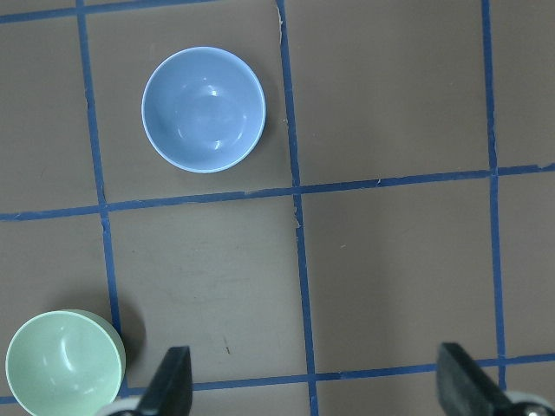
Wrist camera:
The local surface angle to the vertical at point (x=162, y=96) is 31°.
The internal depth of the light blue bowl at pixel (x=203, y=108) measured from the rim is 1.8 inches.
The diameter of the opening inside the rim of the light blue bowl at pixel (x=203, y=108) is 5.0 inches.
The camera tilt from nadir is 4°.
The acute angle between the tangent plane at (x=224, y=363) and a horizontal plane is 0°.
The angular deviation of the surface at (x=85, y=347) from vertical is 87°.
